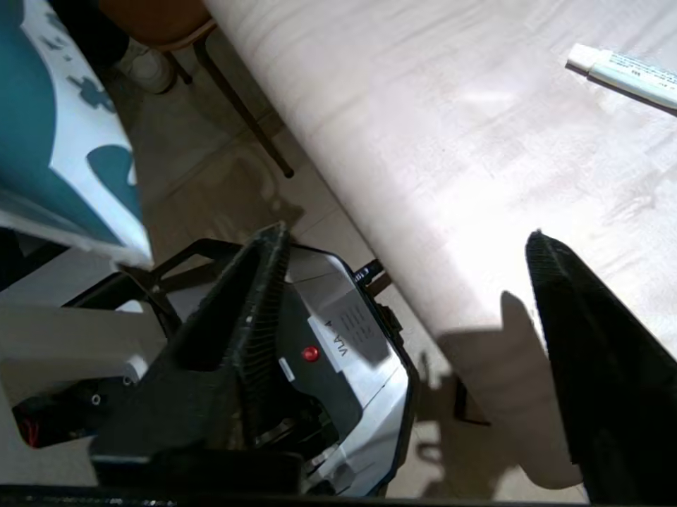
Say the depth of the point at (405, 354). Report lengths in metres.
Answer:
0.748
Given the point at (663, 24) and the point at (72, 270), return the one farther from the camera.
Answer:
point at (72, 270)
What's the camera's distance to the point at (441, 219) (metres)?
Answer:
0.231
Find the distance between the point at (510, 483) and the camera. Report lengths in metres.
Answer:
0.791
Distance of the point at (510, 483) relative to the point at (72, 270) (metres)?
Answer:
0.767
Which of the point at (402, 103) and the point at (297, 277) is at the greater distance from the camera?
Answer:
point at (297, 277)
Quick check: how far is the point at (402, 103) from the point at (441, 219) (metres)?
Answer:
0.069
